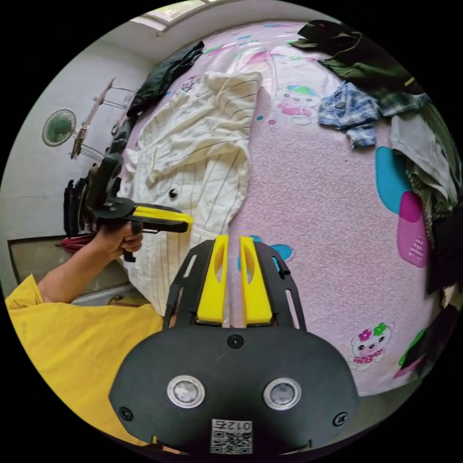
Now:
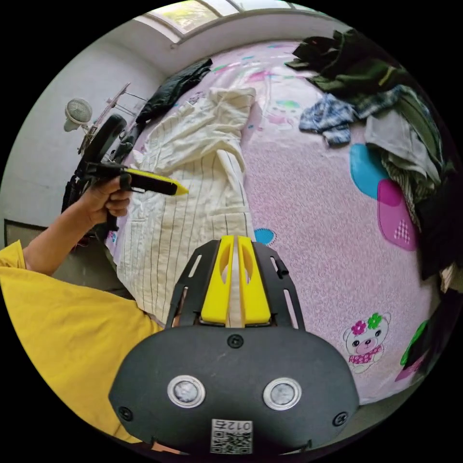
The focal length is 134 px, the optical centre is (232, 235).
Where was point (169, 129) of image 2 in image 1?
[163, 122]
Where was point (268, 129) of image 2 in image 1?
[282, 122]
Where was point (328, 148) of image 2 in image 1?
[352, 151]
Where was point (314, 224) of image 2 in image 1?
[334, 242]
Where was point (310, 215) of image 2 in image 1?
[331, 231]
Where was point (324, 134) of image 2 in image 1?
[348, 133]
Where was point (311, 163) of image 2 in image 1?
[334, 168]
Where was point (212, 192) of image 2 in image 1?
[220, 201]
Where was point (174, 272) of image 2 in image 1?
hidden
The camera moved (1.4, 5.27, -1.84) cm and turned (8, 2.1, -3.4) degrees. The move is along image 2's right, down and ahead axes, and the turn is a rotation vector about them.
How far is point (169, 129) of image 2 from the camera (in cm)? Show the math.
Match in image 1: (163, 122)
Lens distortion: too large to triangulate
Estimated depth ≈ 34.5 cm
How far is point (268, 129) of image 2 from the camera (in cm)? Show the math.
Match in image 1: (282, 122)
Lens distortion: too large to triangulate
Estimated depth ≈ 21.1 cm
